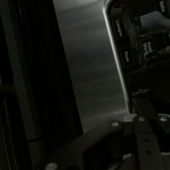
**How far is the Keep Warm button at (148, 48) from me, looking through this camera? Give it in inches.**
6.4 inches

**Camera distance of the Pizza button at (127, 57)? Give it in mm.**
176 millimeters

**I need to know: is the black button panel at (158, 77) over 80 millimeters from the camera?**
Yes

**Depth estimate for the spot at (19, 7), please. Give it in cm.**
29.8 centimeters

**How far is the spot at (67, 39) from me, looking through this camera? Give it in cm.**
21.6 centimeters

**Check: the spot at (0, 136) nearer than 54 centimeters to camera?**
Yes

